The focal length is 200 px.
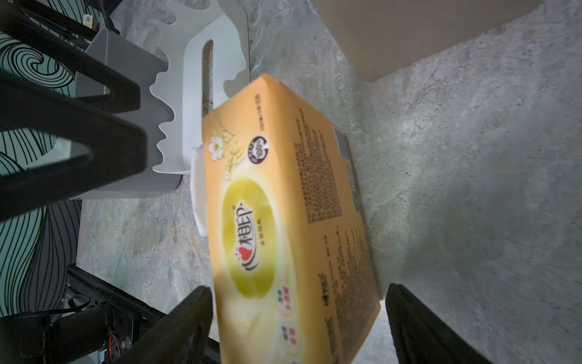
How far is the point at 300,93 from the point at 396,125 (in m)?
0.09

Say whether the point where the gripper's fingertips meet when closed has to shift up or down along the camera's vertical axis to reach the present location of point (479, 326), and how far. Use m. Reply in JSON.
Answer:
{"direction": "down", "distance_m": 0.029}

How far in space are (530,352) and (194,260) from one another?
0.29 metres

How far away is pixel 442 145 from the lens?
133 mm

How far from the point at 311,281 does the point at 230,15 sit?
0.27 meters

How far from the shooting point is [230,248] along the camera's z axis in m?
0.09

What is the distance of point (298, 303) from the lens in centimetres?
7.2

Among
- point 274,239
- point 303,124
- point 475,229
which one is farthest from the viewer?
point 475,229

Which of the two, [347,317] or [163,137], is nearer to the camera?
[347,317]

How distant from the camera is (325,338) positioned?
0.242ft

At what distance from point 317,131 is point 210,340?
9.56 inches

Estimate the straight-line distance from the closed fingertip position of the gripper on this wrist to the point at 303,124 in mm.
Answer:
76

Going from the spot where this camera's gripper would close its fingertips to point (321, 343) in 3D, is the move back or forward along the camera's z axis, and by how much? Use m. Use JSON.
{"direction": "back", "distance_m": 0.024}

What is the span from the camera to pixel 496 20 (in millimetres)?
120

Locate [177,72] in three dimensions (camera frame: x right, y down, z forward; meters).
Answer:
(-0.168, -0.142, 0.289)

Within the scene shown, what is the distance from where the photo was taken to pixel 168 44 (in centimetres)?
28.6

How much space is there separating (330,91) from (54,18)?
557 mm

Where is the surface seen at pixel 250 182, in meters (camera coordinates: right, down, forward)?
(-0.019, 0.001, 0.086)

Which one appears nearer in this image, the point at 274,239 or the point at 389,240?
the point at 274,239

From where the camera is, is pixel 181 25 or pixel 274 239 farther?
pixel 181 25

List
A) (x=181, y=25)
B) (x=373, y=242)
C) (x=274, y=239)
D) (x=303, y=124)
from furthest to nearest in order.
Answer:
1. (x=181, y=25)
2. (x=373, y=242)
3. (x=303, y=124)
4. (x=274, y=239)

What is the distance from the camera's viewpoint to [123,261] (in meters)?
0.35

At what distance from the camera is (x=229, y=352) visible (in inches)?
3.35

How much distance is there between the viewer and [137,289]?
321 millimetres

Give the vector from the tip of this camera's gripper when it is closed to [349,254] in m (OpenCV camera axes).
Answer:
(0.027, -0.014, 0.013)

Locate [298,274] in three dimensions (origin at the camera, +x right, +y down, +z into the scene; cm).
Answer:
(0.1, 3.2, 7.4)
